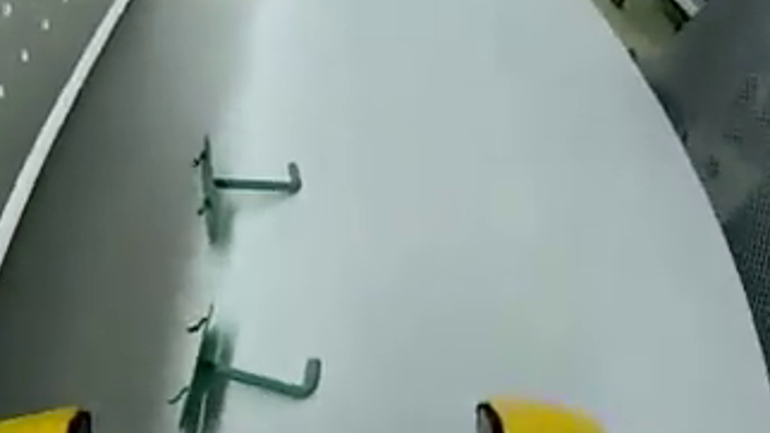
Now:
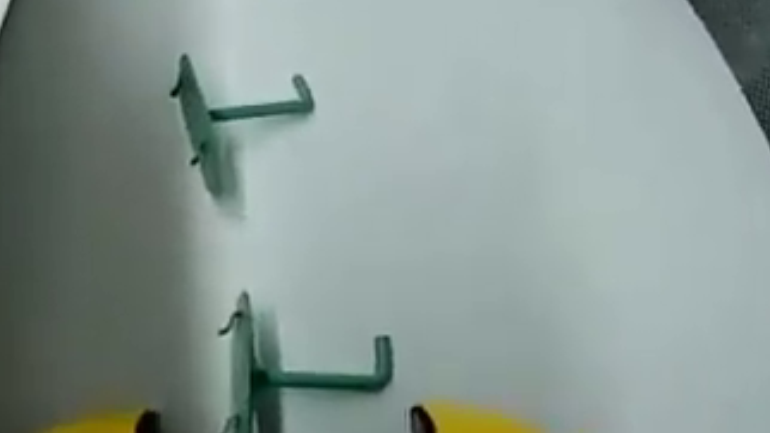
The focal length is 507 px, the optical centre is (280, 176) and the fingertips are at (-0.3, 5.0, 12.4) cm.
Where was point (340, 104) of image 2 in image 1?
[324, 187]
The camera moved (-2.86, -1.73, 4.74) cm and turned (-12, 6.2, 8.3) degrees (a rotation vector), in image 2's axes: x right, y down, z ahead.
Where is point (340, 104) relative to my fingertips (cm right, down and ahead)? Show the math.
In image 1: (324, 187)
Lens distortion: small
Corrected for the turn = (324, 187) rotated by (12, -6.2, -8.3) degrees = (263, 77)
Shift in x = 263 - 340 = -77 px
Pixels from centre = 263 - 280 = -17 px
Depth = (focal length × move right - pixels from centre × move ahead) / shift = (507 × (-2.86) - (-17) × 4.74) / (-77) = (-1450.02 - (-80.58)) / (-77) = -1369.44 / (-77) = 17.8 cm
Right of the camera = (x - centre x) × depth / focal length = (340 - 280) × 17.8 / 507 = 2.1 cm
Down from the camera = (y - centre y) × depth / focal length = (104 - 176) × 17.8 / 507 = -2.5 cm
Offset = (right, down, depth) - fingertips = (2.1, -2.5, 17.8) - (-0.3, 5.0, 12.4) = (2.4, -7.5, 5.4) cm
Between the fingers? no
